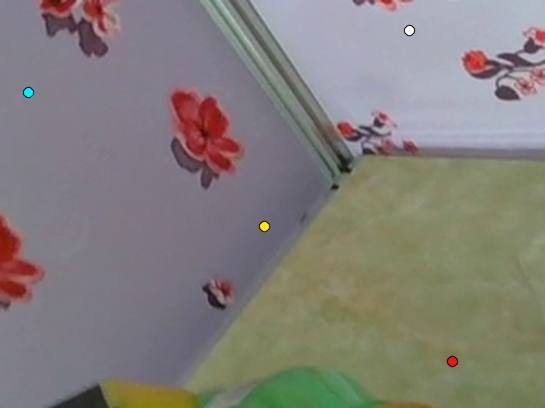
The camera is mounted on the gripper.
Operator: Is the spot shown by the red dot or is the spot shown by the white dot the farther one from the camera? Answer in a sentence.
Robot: The more distant is the spot shown by the white dot.
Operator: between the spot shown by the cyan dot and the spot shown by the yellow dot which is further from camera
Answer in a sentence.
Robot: The spot shown by the yellow dot is deeper.
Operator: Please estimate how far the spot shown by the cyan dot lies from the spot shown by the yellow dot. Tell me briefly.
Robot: Roughly 32.7cm.
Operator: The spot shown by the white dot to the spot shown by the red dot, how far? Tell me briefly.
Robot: Around 31.7cm, point to point.
